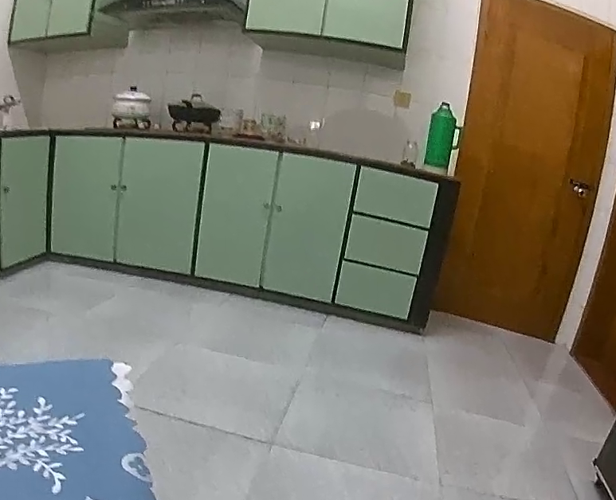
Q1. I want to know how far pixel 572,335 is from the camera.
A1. around 103.0 in

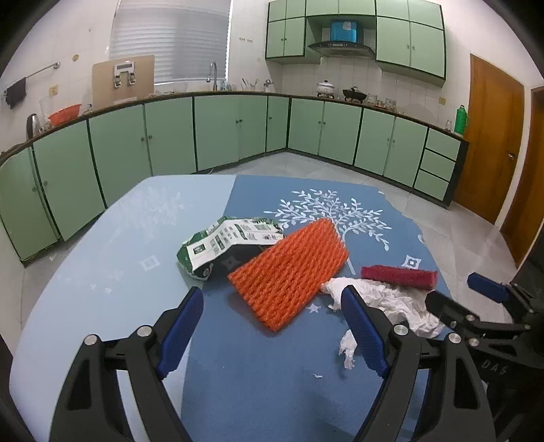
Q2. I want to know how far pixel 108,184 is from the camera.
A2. around 44.1 in

